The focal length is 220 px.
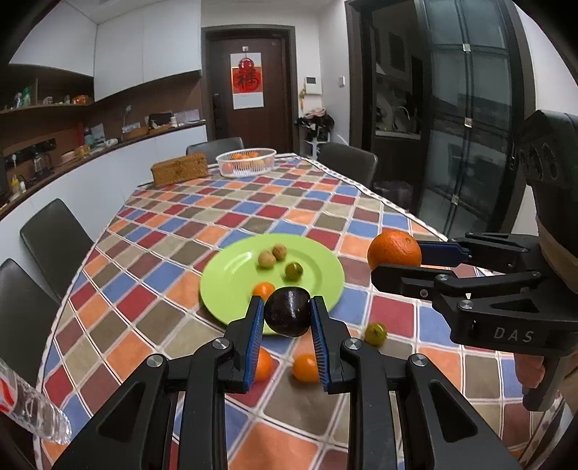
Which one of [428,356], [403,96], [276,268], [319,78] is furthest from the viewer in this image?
[403,96]

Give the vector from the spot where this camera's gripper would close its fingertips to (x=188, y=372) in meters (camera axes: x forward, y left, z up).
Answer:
(-0.068, 0.034, -0.009)

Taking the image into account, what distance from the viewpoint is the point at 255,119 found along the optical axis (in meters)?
2.137

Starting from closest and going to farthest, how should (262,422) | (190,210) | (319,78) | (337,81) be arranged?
(262,422) → (190,210) → (337,81) → (319,78)

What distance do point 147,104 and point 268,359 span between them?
2.318m

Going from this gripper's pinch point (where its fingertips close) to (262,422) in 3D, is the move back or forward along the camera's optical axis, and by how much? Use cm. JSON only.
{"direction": "forward", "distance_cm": 4.0}

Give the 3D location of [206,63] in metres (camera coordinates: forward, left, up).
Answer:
(1.491, 0.769, 1.748)

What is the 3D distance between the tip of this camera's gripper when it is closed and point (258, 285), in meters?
0.171

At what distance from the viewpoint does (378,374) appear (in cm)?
6.1

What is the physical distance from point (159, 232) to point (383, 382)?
0.573m

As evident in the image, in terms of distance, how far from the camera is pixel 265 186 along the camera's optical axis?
2.387 feet

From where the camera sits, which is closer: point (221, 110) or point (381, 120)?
point (221, 110)

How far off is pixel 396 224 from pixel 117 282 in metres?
0.631

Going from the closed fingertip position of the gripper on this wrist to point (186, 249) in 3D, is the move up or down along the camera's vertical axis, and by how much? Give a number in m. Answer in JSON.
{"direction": "up", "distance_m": 0.028}

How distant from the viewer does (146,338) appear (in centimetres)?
24.9

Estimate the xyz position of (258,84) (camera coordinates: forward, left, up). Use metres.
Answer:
(1.922, 0.307, 1.736)

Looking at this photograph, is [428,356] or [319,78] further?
[319,78]

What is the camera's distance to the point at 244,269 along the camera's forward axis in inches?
14.37

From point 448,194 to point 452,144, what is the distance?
1.066ft

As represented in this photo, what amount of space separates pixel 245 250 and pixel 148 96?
84.38 inches

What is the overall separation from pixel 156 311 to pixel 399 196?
2382 mm

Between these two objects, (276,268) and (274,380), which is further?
(276,268)

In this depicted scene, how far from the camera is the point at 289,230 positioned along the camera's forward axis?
478mm

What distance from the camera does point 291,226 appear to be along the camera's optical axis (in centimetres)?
49.1

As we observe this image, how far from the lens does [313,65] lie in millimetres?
1808

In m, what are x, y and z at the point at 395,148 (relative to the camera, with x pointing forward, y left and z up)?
(2.028, -1.173, 1.054)

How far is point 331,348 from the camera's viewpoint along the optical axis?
0.079m
